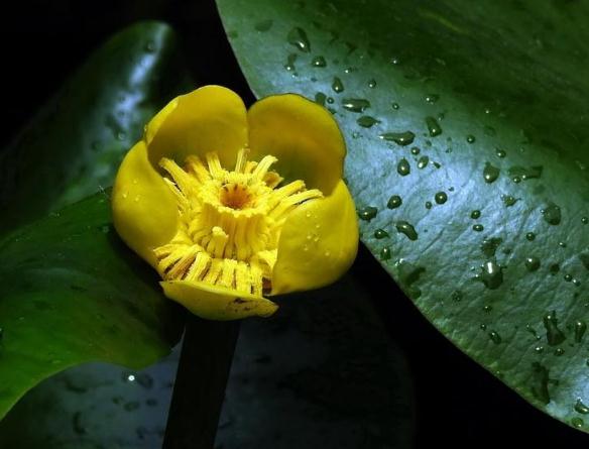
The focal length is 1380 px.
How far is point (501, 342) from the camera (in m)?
0.284
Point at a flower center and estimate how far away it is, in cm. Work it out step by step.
Position in the image: (227, 222)
Edge pixels: (189, 278), (271, 155)
Size in pixels = sqrt((271 - 189)**2 + (278 - 155)**2) = 148 px
Physical size ~ 2.9 cm
Depth = focal length * physical size / size in pixels = 1380 * 2.9 / 148 = 27.0 cm
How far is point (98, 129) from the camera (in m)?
0.388
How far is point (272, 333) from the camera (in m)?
0.371
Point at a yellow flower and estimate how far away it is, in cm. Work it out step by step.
Position in the image: (237, 201)
Edge pixels: (114, 187), (354, 213)
Size in pixels = sqrt((354 - 114)**2 + (213 - 187)**2) = 241 px
Physical size ~ 4.7 cm
Depth = focal length * physical size / size in pixels = 1380 * 4.7 / 241 = 26.9 cm
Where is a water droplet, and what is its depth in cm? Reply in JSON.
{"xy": [540, 382], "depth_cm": 28.2}
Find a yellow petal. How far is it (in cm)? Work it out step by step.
Position in the image: (142, 205)
Edge pixels: (133, 146), (154, 266)
Size in pixels = sqrt((154 - 133)**2 + (266 - 146)**2) = 122 px
Physical size ~ 2.3 cm
Depth = focal length * physical size / size in pixels = 1380 * 2.3 / 122 = 26.0 cm
